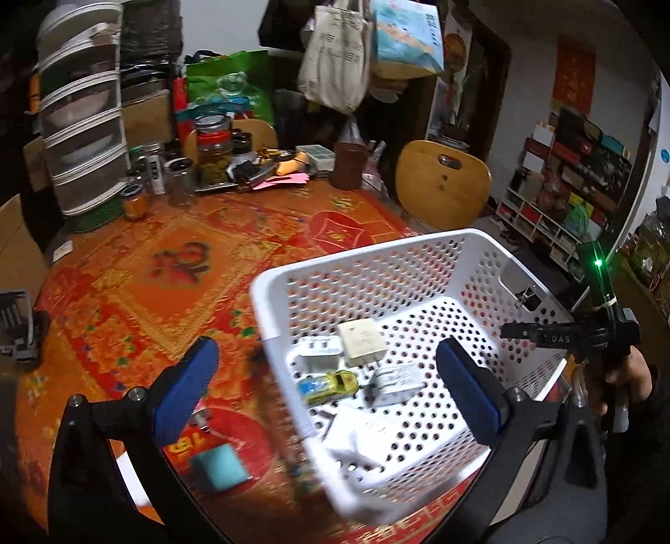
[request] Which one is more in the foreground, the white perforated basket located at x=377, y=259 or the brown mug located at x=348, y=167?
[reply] the white perforated basket
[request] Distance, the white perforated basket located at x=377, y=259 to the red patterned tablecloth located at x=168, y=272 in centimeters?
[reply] 38.0 centimeters
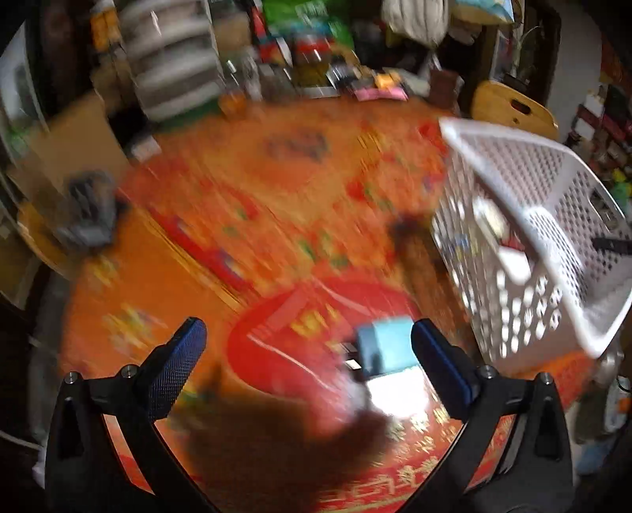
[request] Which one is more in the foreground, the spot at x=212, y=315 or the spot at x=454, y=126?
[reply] the spot at x=454, y=126
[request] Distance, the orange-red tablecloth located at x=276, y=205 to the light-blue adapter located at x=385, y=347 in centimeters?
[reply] 24.0 centimeters
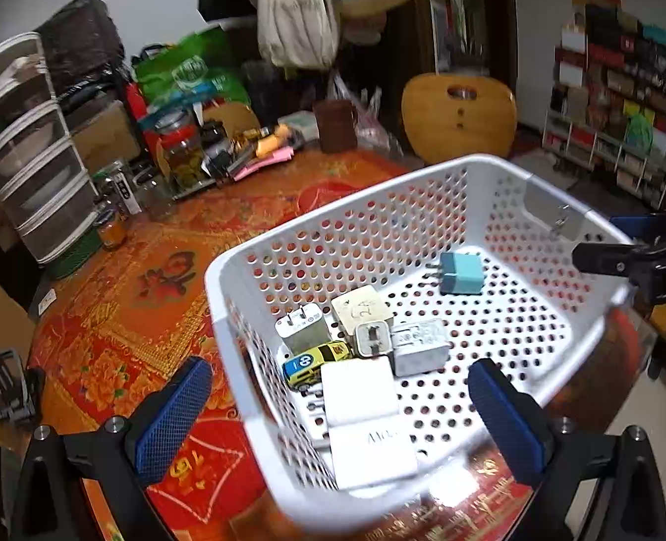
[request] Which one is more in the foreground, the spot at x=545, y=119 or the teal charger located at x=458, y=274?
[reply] the teal charger located at x=458, y=274
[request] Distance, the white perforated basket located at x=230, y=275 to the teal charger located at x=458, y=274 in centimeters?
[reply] 24.5 centimeters
